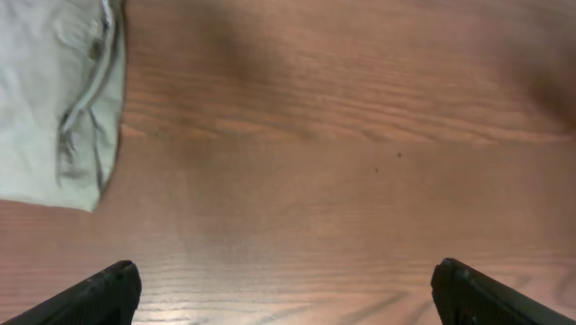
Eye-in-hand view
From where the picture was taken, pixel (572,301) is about 42.6 cm away.
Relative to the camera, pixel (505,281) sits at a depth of 40.2 cm.
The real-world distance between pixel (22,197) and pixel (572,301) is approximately 65.3 cm.
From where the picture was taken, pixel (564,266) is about 43.1 cm away.
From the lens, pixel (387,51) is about 40.7 cm away.
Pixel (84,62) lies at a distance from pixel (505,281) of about 53.9 cm.
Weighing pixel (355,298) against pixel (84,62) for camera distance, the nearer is pixel (84,62).
